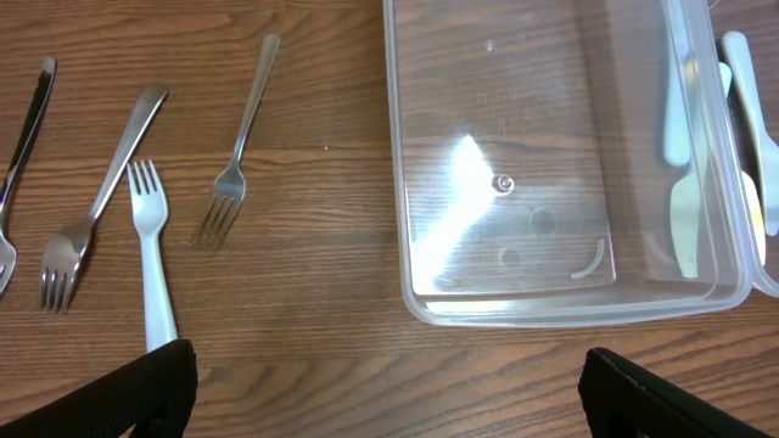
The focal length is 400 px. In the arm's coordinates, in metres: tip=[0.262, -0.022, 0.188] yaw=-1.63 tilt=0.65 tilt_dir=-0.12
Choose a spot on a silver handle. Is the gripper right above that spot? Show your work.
Silver handle: at (152, 96)
Where the gripper would land: (376, 318)
Offset right in the image ≈ -0.180 m
Offset up in the image ≈ 0.169 m
Image right, in the arm's axes = (cos(yaw), sin(yaw)) = (cos(-1.63), sin(-1.63)) = (-0.059, -0.998)
Image up, in the arm's axes = (-sin(yaw), cos(yaw)) = (0.998, -0.059)
Move = offset right × image right + offset up × image up = -0.180 × (-0.059, -0.998) + 0.169 × (0.998, -0.059) = (0.179, 0.170) m
Goal = tip + move = (0.262, -0.022) + (0.179, 0.170) = (0.441, 0.148) m
Length of the move = √(0.179² + 0.170²) = 0.247 m
Lined up (within 0.02 m)? 0.247 ≥ 0.02, so no
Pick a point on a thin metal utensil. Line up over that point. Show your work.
Thin metal utensil: at (228, 194)
Where the gripper would land: (376, 318)
Offset right in the image ≈ -0.115 m
Offset up in the image ≈ 0.091 m
Image right, in the arm's axes = (cos(yaw), sin(yaw)) = (cos(-1.63), sin(-1.63)) = (-0.059, -0.998)
Image up, in the arm's axes = (-sin(yaw), cos(yaw)) = (0.998, -0.059)
Move = offset right × image right + offset up × image up = -0.115 × (-0.059, -0.998) + 0.091 × (0.998, -0.059) = (0.098, 0.109) m
Goal = tip + move = (0.262, -0.022) + (0.098, 0.109) = (0.360, 0.087) m
Length of the move = √(0.098² + 0.109²) = 0.147 m
Already lined up (within 0.02 m)? 0.147 ≥ 0.02, so no
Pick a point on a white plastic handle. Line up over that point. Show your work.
White plastic handle: at (161, 323)
Where the gripper would land: (376, 318)
Offset right in the image ≈ -0.152 m
Offset up in the image ≈ -0.004 m
Image right, in the arm's axes = (cos(yaw), sin(yaw)) = (cos(-1.63), sin(-1.63)) = (-0.059, -0.998)
Image up, in the arm's axes = (-sin(yaw), cos(yaw)) = (0.998, -0.059)
Move = offset right × image right + offset up × image up = -0.152 × (-0.059, -0.998) + (-0.004) × (0.998, -0.059) = (0.005, 0.152) m
Goal = tip + move = (0.262, -0.022) + (0.005, 0.152) = (0.267, 0.130) m
Length of the move = √(0.005² + 0.152²) = 0.152 m
Already lined up (within 0.02 m)? 0.152 ≥ 0.02, so no
